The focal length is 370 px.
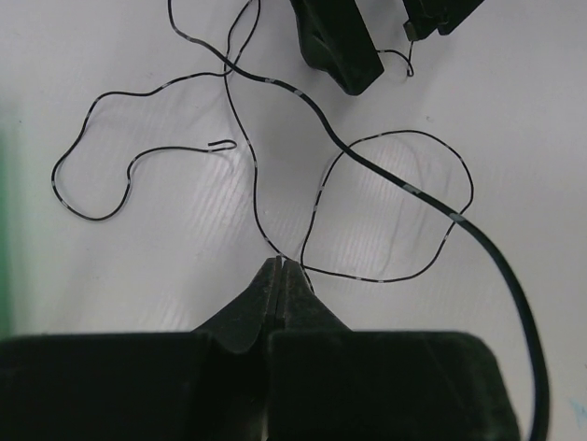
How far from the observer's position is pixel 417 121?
9.86 inches

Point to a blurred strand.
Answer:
(407, 188)

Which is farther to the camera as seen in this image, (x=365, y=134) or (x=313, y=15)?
(x=365, y=134)

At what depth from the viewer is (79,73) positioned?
8.38 inches

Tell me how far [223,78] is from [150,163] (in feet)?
0.23

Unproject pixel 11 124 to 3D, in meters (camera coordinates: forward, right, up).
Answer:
(0.202, -0.155, 0.053)

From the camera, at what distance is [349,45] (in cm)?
16.6

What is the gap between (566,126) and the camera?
275 millimetres

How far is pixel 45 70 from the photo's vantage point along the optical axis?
0.687 ft

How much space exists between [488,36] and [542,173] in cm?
11.0

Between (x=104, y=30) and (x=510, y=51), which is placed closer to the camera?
(x=104, y=30)

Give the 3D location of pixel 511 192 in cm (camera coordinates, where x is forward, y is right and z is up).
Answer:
(25.7, 15.6, 2.0)

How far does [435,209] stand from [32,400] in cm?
24.4

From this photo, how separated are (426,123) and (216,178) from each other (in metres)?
0.15

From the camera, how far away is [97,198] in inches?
8.04

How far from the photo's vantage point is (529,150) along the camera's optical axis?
0.869 ft

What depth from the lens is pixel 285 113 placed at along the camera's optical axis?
0.23 m

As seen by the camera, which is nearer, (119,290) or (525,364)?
(119,290)
